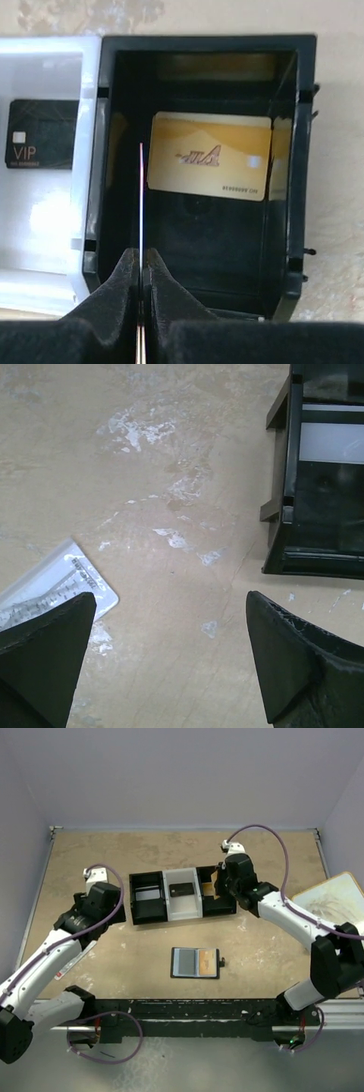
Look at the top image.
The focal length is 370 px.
1. Is the gold card at (208, 156) positioned to the left or right of the gripper in this frame?
A. right
B. left
A
2. Is the dark card at (41, 134) positioned to the left or right of the gripper in this frame?
A. left
B. right
A
3. Is the tray at (203, 43) positioned to the left or right of the gripper in this frame?
A. left
B. right
B
4. How far is it, along the gripper's heading, from the fingertips to the gold card at (208, 156)?
A. 0.127 m
B. 0.088 m
A
5. What's the approach-axis offset to the tray at (203, 43) from the fingertips?
A. 0.068 m
B. 0.126 m
B
6. How far does the hand need to go straight ahead to be even with the dark card at (41, 134)?
A. 0.158 m
B. 0.342 m
A
